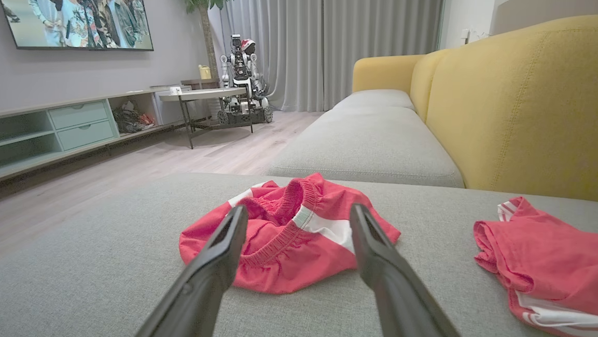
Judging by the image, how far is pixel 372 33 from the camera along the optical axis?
350.3 cm

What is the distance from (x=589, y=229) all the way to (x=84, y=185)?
2.232m

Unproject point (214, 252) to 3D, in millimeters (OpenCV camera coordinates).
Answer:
(-27, 27, 84)

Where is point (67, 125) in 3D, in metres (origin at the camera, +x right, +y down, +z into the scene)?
(-1.706, -0.314, 1.843)

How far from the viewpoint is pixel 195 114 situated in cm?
339.0

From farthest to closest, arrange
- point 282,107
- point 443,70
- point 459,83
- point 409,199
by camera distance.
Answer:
point 282,107
point 443,70
point 459,83
point 409,199

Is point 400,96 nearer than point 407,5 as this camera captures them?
Yes

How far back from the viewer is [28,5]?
1.704m

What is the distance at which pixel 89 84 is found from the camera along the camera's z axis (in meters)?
2.219

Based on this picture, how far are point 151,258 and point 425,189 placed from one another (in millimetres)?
465

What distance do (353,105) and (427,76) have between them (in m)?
0.479

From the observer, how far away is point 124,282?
30.8 centimetres

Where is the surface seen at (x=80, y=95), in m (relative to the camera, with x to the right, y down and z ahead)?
(-1.872, -0.629, 2.153)

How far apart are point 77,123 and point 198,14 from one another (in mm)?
2359

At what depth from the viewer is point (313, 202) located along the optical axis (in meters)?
0.280

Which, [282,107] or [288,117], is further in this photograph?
[282,107]

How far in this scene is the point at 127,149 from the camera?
2471 millimetres

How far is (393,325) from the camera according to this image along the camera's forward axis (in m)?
0.067

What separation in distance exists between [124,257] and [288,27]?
4.127 m

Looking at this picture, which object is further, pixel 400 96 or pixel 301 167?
pixel 400 96

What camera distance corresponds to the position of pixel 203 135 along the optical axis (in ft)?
9.237

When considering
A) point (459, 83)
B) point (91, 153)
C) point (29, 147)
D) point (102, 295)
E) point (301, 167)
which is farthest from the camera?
point (91, 153)

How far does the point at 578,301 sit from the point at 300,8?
422.9cm
